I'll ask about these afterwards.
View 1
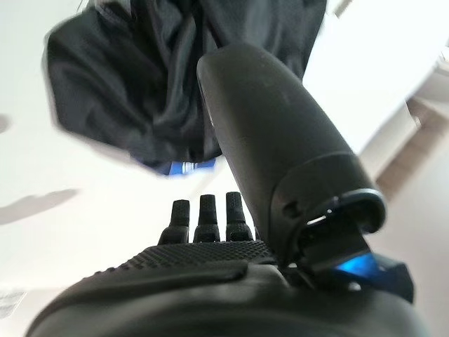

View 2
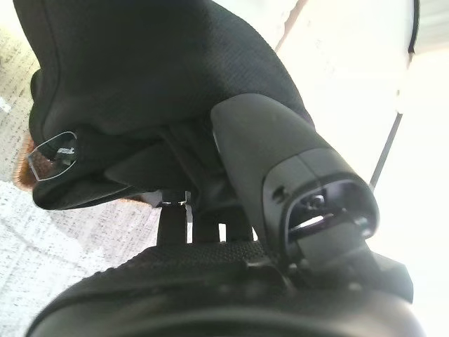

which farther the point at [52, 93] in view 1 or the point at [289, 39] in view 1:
the point at [289, 39] in view 1
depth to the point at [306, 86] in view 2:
58.7 in
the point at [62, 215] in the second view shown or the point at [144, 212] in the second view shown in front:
the point at [62, 215] in the second view shown
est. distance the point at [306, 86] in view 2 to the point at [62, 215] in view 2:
60.2 in
